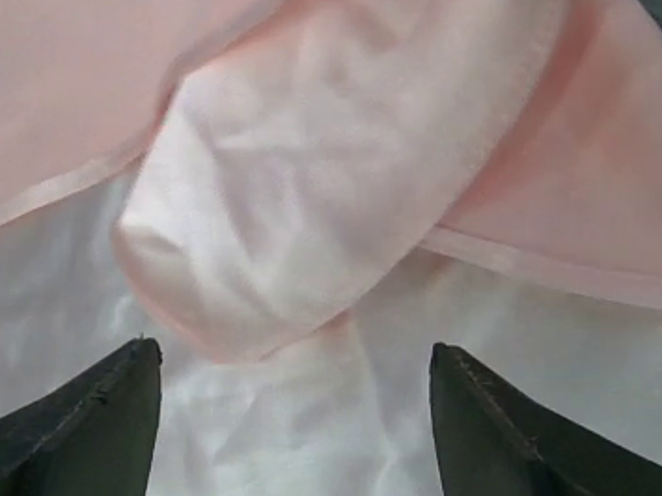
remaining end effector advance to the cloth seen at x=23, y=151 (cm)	12.5
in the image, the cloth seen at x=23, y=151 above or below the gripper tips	above
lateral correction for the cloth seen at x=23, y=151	left
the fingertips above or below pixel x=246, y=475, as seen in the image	above
